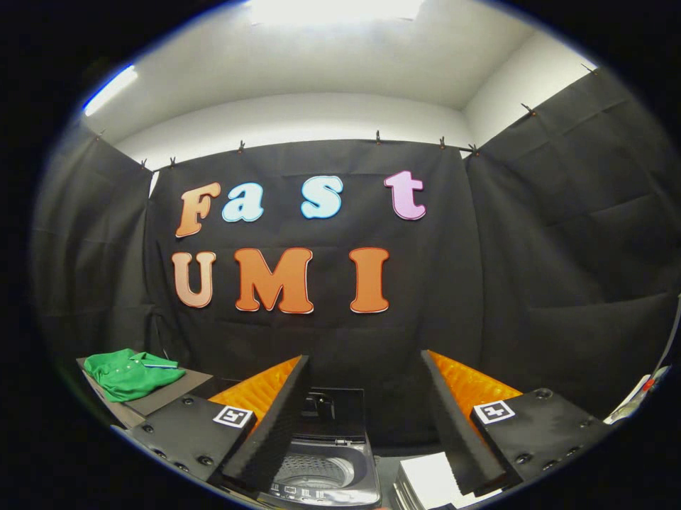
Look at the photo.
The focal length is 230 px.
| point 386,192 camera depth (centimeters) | 113.3 |
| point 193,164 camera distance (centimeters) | 128.8 |
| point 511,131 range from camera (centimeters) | 77.2 |
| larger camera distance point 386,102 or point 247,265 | point 386,102 |
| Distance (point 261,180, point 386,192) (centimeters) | 69.0 |
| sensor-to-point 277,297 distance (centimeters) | 102.9 |
